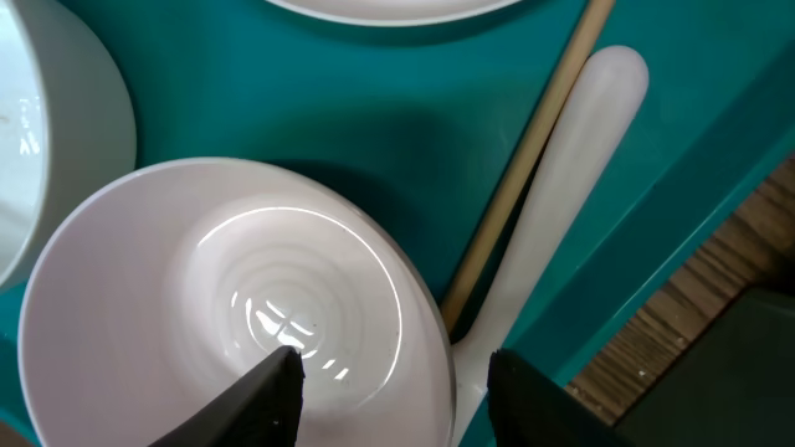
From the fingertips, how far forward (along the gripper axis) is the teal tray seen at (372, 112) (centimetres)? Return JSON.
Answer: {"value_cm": 6.9}
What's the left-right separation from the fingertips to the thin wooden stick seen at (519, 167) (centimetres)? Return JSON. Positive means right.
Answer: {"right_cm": 4.1}
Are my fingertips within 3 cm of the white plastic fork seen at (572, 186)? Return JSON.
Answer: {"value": false}
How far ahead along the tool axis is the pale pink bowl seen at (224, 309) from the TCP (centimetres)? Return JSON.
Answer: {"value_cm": 5.0}
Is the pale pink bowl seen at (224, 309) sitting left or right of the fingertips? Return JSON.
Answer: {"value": "left"}
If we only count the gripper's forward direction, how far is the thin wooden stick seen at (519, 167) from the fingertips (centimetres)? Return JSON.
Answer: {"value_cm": 5.5}
